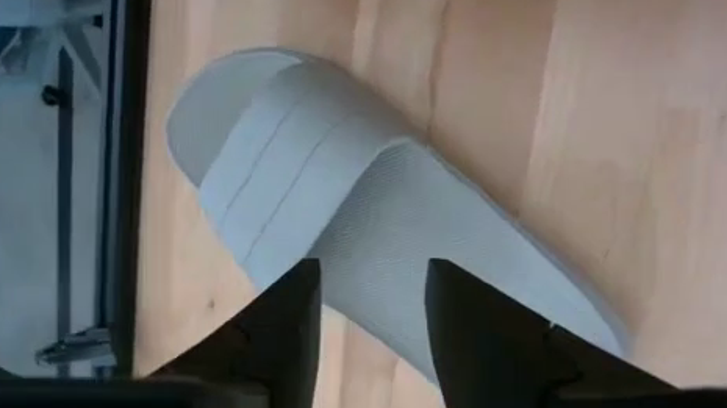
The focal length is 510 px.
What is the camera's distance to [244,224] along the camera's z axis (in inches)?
9.44

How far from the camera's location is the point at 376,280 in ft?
0.860

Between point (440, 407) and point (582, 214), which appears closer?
point (582, 214)

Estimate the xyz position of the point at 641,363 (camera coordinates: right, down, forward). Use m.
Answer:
(0.124, 0.071, 0.235)

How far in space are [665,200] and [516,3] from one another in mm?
108

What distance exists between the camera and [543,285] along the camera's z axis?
0.224 metres

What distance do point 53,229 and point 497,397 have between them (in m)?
1.962

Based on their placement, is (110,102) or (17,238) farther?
(17,238)

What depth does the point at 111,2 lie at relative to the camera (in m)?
0.311

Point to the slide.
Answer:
(343,221)

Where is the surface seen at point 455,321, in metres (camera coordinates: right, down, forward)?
(0.017, 0.021, 0.094)

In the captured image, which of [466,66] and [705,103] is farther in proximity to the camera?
[466,66]

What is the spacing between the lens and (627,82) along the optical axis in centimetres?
22.1

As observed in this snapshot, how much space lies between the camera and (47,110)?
1645 mm

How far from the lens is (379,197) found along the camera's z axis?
0.802ft

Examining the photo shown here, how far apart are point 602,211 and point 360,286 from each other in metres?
0.121

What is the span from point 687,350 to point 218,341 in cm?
22.9

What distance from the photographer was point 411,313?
0.260m
